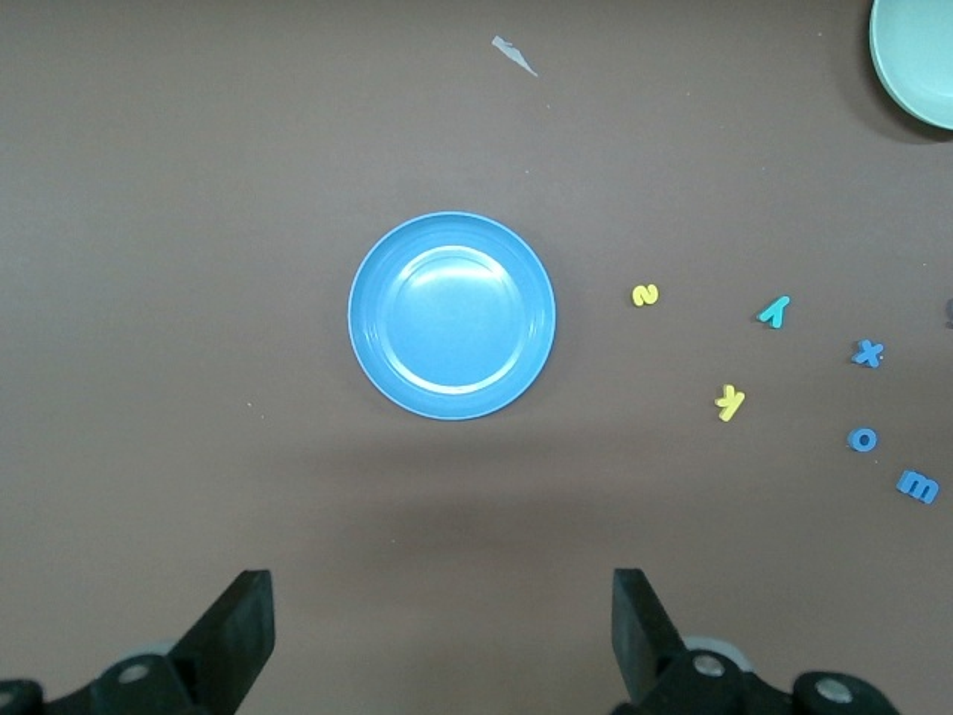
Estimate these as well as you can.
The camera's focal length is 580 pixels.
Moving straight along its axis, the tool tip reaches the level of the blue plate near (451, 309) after 0.410m.
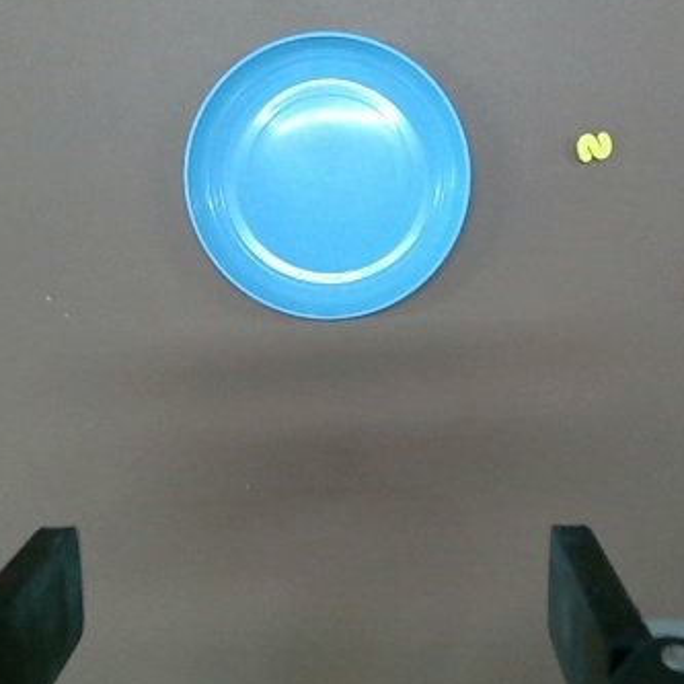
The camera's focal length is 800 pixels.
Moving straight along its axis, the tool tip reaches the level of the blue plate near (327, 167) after 0.410m.
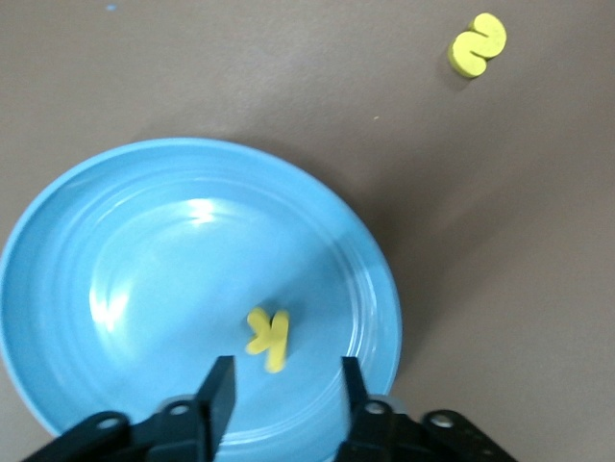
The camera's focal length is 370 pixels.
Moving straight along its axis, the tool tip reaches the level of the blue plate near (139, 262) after 0.031m.
